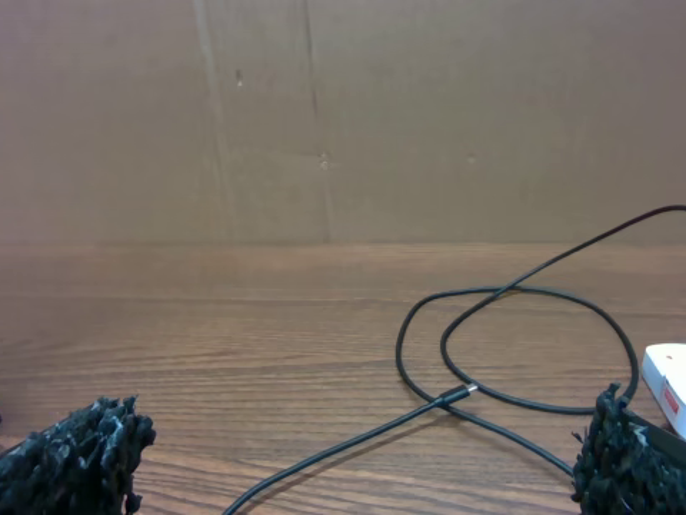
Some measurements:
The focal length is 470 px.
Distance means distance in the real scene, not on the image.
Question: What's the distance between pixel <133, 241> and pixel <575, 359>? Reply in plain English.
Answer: Pixel <133, 241> and pixel <575, 359> are 25.4 in apart.

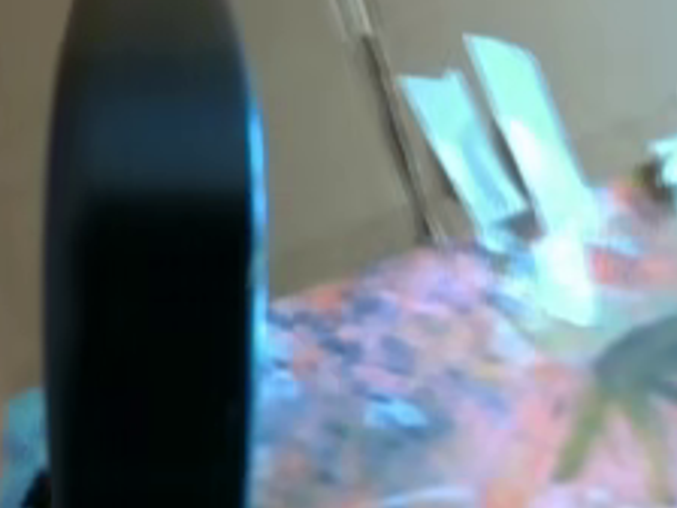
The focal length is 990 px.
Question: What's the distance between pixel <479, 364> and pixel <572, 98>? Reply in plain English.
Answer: Pixel <479, 364> and pixel <572, 98> are 11.7 in apart.

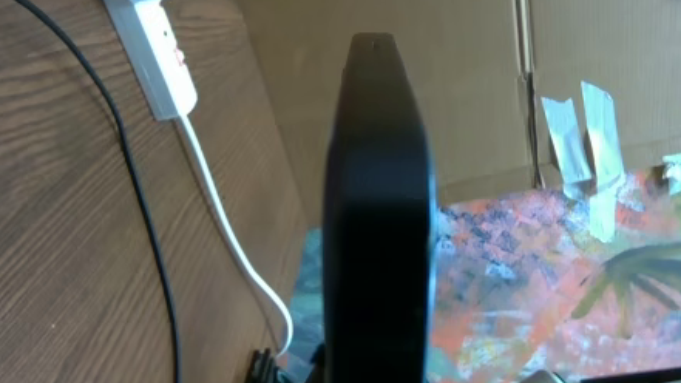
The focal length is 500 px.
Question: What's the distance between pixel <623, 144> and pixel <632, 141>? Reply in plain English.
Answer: Pixel <623, 144> and pixel <632, 141> are 0.7 in apart.

